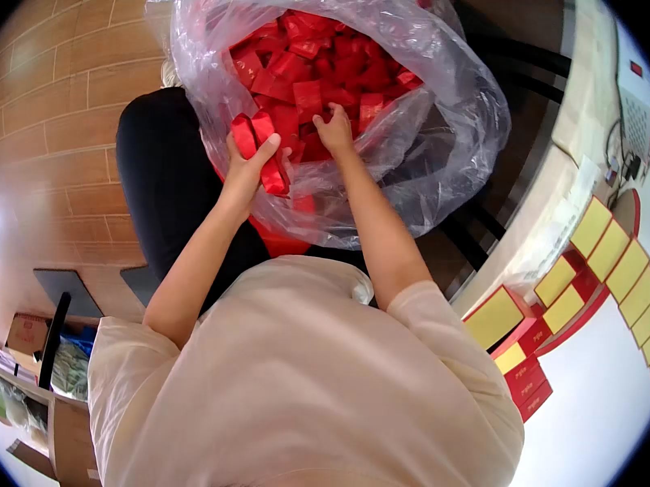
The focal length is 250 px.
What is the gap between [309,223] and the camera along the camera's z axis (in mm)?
442

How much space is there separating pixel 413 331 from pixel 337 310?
8.8cm

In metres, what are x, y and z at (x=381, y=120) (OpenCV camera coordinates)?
(0.124, -0.266, 0.487)

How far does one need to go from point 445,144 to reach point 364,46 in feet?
0.975

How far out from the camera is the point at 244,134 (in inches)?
11.60

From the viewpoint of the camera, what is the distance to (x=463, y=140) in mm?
384

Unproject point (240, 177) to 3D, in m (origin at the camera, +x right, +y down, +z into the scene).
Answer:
(-0.103, -0.082, 0.288)

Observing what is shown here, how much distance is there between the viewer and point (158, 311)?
0.260m

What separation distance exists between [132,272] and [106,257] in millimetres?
151

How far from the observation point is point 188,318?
28.7 cm

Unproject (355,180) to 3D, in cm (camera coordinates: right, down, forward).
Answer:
(4.7, -9.7, 37.5)

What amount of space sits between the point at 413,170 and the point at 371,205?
0.590 feet

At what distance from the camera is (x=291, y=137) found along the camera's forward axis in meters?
0.490

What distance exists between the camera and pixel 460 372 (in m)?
0.176

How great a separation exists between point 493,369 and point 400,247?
0.194 metres

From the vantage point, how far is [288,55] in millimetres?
389

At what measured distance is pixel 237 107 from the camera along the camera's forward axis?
35.4cm
